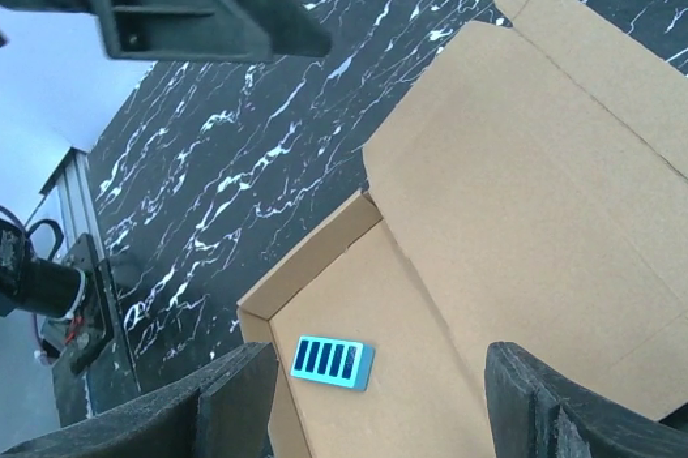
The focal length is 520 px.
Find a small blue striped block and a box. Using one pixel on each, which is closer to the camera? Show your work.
Small blue striped block: pixel (327, 360), depth: about 34.6 cm
Box: pixel (573, 205), depth: about 24.0 cm
Depths: 24.0 < 34.6
Closer: box
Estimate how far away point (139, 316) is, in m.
0.526
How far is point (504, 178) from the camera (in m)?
0.270
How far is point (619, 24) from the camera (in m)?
0.312
